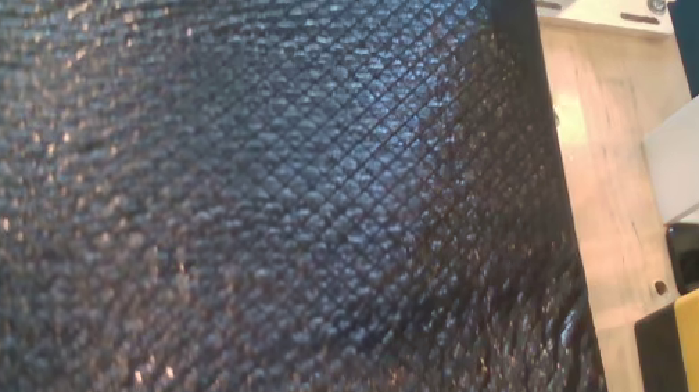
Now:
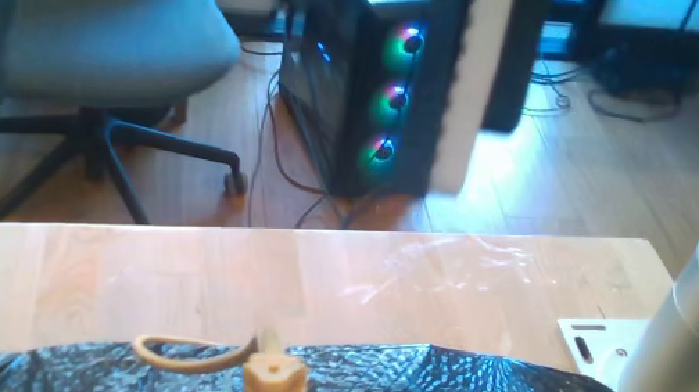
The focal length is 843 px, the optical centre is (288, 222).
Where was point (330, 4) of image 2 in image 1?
out of view
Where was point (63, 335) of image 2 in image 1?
out of view
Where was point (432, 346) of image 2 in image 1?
out of view
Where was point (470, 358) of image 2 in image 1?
out of view
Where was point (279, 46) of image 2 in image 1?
out of view
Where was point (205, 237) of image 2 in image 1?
out of view
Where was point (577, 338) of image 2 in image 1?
out of view
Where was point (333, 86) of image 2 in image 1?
out of view
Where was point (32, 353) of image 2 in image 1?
out of view
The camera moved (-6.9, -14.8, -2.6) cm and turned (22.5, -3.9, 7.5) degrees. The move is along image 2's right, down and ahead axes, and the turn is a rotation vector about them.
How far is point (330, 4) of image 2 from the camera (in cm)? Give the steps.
In image 1: out of view, so can't triangulate
Estimated depth ≈ 185.3 cm
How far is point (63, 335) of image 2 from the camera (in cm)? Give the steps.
In image 1: out of view, so can't triangulate
Estimated depth ≈ 66.5 cm
